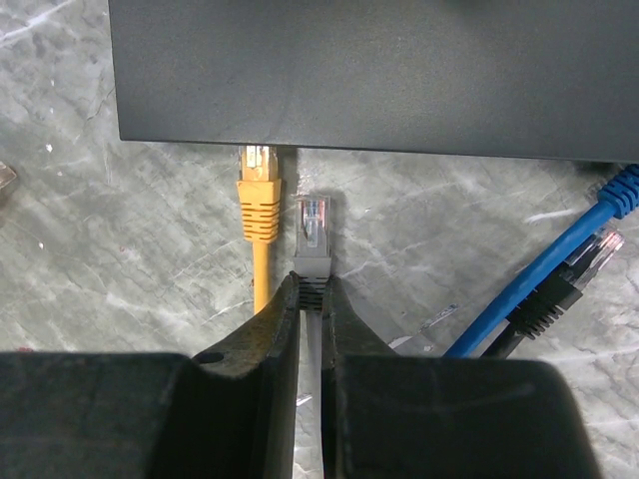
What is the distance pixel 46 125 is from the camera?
0.524 feet

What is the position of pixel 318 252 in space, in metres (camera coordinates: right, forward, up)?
(-0.003, 0.143, -0.006)

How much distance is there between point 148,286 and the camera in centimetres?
16.8

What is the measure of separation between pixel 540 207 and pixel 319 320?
8.6 centimetres

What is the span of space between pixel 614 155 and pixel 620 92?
1.6 cm

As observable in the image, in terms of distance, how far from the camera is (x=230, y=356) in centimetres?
7.5

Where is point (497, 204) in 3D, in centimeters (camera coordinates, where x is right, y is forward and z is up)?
(5.8, 13.4, 1.1)

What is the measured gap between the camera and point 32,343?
0.189 metres

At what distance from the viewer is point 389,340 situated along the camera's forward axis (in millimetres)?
153

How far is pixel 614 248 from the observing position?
12.0 centimetres

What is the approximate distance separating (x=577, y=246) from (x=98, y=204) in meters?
0.179

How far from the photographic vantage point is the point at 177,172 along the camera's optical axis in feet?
0.503

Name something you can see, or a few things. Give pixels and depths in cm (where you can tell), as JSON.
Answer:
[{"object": "black plug", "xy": [544, 305], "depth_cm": 12.6}, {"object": "grey plug", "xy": [313, 234], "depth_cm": 14.2}, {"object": "yellow plug", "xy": [258, 190], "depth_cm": 13.3}, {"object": "blue cable", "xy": [540, 268]}]

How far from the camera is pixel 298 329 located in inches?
3.73

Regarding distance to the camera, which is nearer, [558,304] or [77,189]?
[558,304]

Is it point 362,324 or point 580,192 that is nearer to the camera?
point 362,324

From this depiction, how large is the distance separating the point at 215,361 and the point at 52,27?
0.508 ft
